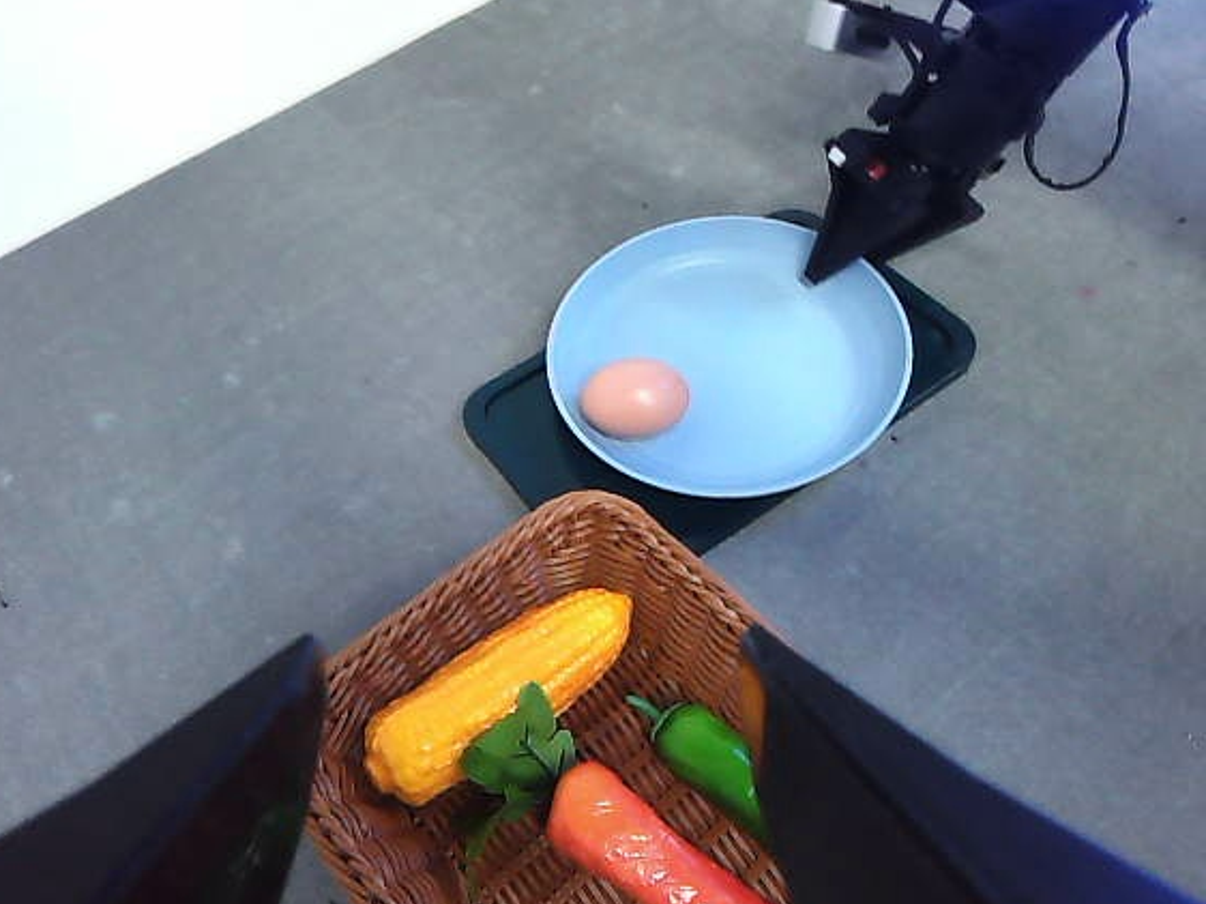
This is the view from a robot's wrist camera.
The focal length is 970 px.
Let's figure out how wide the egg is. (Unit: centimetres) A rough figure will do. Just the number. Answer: 6
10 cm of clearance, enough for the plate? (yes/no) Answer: No
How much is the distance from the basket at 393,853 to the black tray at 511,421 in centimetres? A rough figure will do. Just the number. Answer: 26
